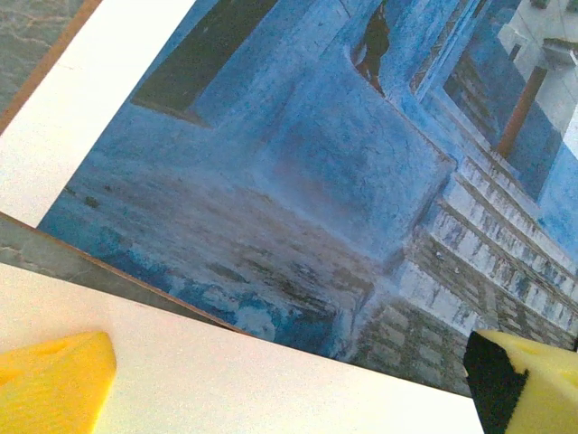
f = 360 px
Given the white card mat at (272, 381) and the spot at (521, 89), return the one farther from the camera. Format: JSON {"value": "spot at (521, 89)"}
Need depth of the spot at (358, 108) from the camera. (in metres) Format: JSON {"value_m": 0.118}
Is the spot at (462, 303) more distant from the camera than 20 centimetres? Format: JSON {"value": false}
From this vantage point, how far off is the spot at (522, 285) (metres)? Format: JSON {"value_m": 0.154}
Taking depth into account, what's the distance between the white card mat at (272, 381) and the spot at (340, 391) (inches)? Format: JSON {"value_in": 1.0}
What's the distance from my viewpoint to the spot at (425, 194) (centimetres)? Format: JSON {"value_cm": 13.1}
